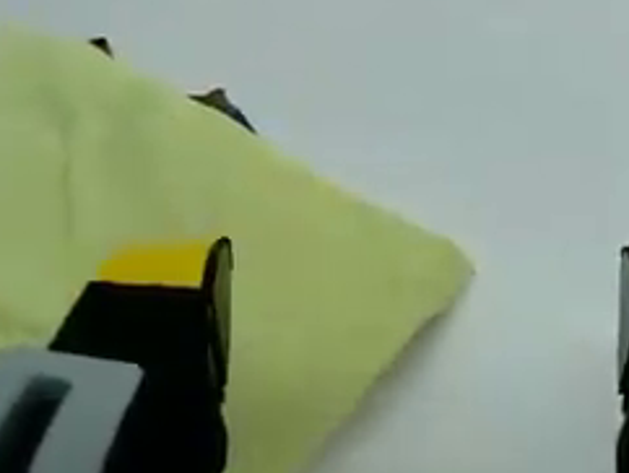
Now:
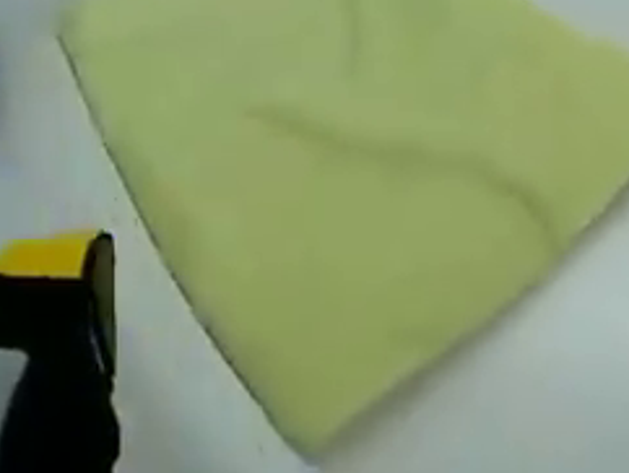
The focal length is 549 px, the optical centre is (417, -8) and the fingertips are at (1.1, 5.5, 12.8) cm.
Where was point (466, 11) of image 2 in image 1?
[175, 156]
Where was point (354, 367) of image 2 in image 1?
out of view
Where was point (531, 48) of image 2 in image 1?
[243, 201]
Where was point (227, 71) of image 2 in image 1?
out of view
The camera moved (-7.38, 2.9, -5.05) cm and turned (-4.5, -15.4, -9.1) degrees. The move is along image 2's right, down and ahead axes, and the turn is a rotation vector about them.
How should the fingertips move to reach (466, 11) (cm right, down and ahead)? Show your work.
In image 1: (175, 156)
Lens distortion: too large to triangulate
Estimated depth ≈ 27.9 cm
Right of the camera = (x - centre x) * depth / focal length = (466 - 417) * 27.9 / 549 = 2.5 cm
Down from the camera = (y - centre y) * depth / focal length = (11 - (-8)) * 27.9 / 549 = 1.0 cm
From the fingertips = (right, down, depth) - fingertips = (2.5, 1.0, 27.9) - (1.1, 5.5, 12.8) = (1.4, -4.5, 15.1) cm
Between the fingers? no
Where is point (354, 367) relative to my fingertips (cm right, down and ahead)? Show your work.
In image 1: out of view, so can't triangulate
Estimated depth ≈ 14.3 cm
Right of the camera ≈ -2.0 cm
Down from the camera ≈ 11.9 cm
From the fingertips = (right, down, depth) - fingertips = (-2.0, 11.9, 14.3) - (1.1, 5.5, 12.8) = (-3.1, 6.4, 1.5) cm
Between the fingers? no
